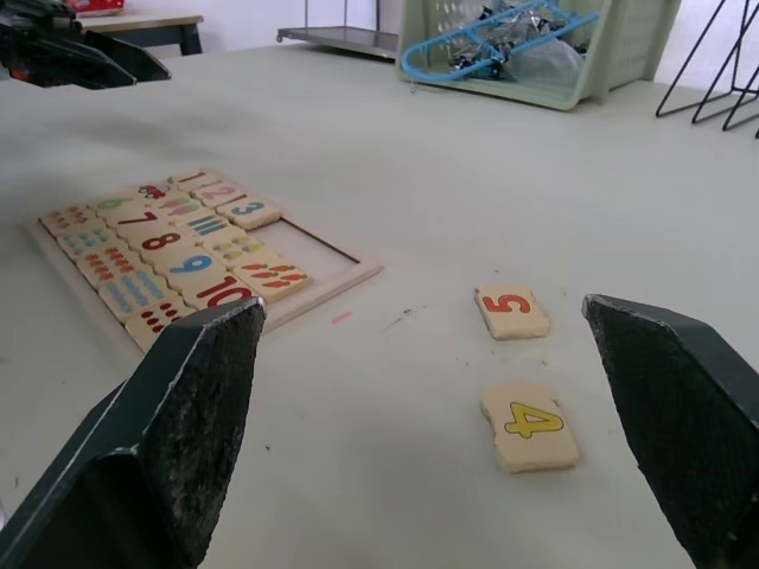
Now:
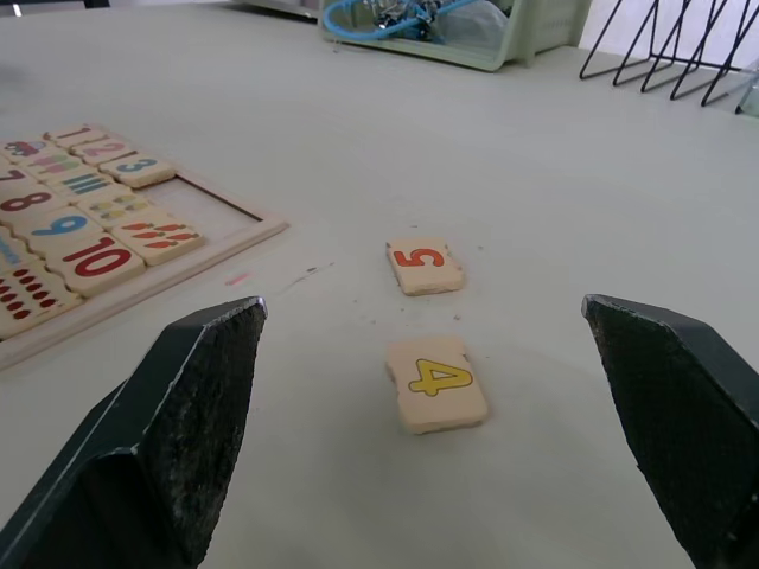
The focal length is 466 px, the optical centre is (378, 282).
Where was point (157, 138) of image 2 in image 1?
[260, 181]
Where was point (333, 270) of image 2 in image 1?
[428, 313]
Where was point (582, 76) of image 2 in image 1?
[659, 113]
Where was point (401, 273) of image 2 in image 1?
[490, 318]
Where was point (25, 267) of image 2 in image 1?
[168, 301]
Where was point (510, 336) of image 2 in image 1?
[596, 383]
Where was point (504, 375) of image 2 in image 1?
[592, 421]
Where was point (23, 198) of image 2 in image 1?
[158, 238]
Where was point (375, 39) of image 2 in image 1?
[451, 80]
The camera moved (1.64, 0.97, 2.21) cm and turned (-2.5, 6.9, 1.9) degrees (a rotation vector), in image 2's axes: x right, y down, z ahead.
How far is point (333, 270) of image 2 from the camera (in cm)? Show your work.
Match in image 1: (428, 313)
Lens distortion: small
Corrected for the turn = (428, 313) rotated by (2.5, -6.9, -1.9) degrees = (372, 292)
Shift in x = 372 − 333 = 39 px
Pixels from centre = 372 − 378 = -6 px
Depth = (focal length × move right − pixels from centre × move ahead) / shift = (466 × 1.64 − (-6) × 2.21) / 39 = (764.24 − (-13.26)) / 39 = 777.5 / 39 = 19.9 cm
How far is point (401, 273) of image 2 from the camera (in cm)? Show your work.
Match in image 1: (490, 318)
Lens distortion: small
Corrected for the turn = (490, 318) rotated by (2.5, -6.9, -1.9) degrees = (433, 294)
Shift in x = 433 − 401 = 32 px
Pixels from centre = 433 − 378 = 55 px
Depth = (focal length × move right − pixels from centre × move ahead) / shift = (466 × 1.64 − 55 × 2.21) / 32 = (764.24 − 121.55) / 32 = 642.69 / 32 = 20.1 cm
